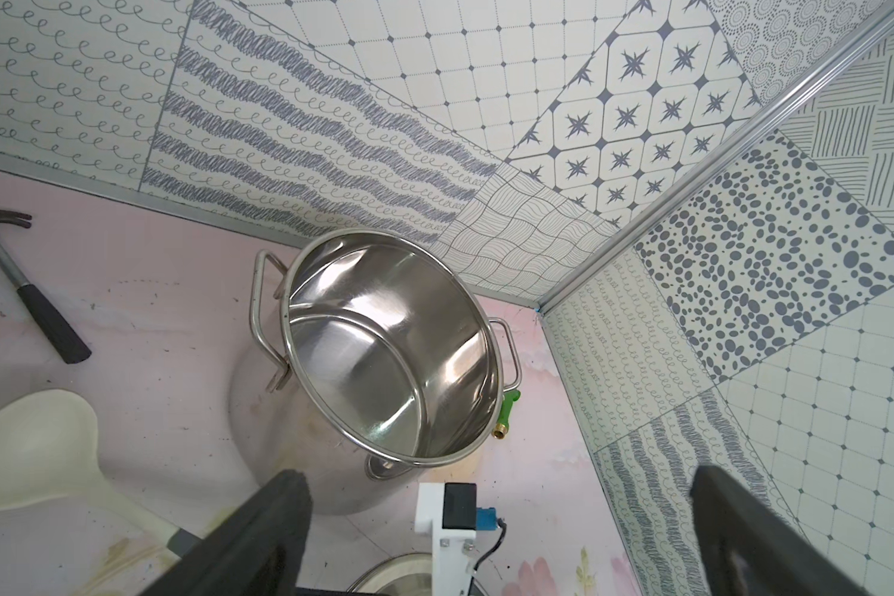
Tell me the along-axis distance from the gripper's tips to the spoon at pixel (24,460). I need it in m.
0.135 m from the fingertips.

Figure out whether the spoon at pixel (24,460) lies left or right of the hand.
Left!

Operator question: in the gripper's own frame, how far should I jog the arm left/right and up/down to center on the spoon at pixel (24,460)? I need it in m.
Go 0.342 m left and 0.161 m down.

